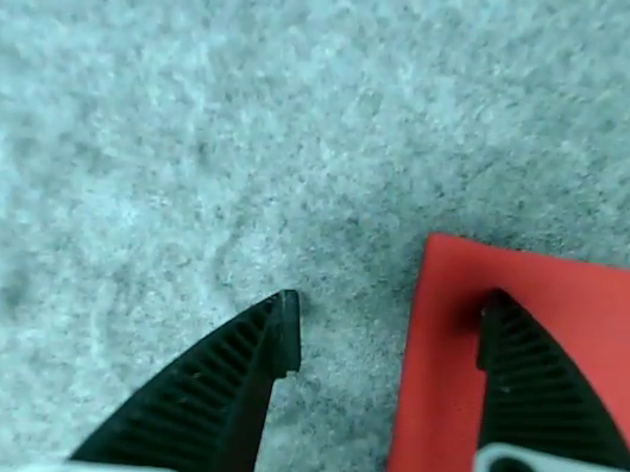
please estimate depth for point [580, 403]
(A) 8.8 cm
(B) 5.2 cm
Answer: A
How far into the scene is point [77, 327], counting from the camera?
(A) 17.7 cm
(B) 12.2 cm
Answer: B
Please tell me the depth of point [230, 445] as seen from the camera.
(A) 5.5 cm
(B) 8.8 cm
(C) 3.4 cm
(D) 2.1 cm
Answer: B
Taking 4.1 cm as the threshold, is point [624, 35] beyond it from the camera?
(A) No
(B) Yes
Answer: B
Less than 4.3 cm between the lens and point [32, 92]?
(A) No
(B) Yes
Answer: A
